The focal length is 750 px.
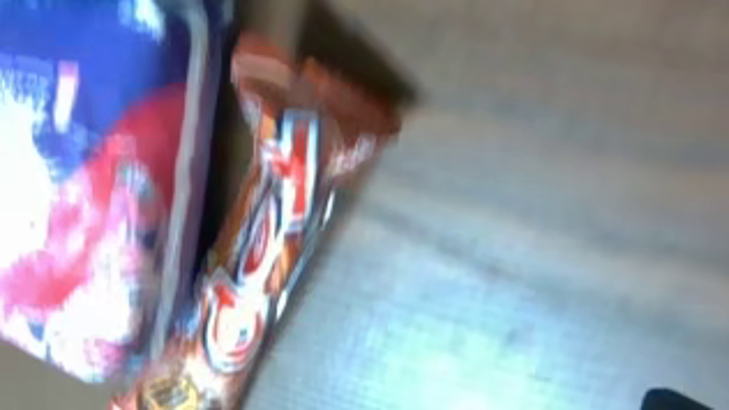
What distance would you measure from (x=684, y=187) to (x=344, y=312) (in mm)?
105

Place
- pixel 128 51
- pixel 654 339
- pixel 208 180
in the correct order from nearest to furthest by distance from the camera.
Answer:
pixel 128 51 < pixel 654 339 < pixel 208 180

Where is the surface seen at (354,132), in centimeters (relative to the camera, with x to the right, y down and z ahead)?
(-0.4, -2.0, 21.3)

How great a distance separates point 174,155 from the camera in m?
0.21

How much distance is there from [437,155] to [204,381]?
0.346 ft

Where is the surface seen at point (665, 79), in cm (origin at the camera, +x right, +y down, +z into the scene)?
(7.3, -3.1, 20.0)

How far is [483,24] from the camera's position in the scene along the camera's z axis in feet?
0.70

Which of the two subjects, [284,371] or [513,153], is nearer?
[513,153]

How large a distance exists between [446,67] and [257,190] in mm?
65

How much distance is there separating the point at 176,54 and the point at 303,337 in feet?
0.36

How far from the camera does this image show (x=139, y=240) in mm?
212

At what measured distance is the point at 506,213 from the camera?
22.3 centimetres

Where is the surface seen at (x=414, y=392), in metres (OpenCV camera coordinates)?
(0.015, 0.060, 0.247)

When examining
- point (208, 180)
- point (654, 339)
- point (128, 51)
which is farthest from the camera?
point (208, 180)

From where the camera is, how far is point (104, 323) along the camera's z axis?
0.709 ft

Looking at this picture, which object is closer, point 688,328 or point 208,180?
point 688,328

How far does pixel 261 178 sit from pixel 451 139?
0.183ft

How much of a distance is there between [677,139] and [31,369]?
27.2cm

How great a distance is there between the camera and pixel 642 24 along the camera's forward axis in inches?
7.84

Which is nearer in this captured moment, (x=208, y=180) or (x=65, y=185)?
(x=65, y=185)

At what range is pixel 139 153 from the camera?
0.20 metres

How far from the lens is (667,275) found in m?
0.21

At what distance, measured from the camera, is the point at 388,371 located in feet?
0.82
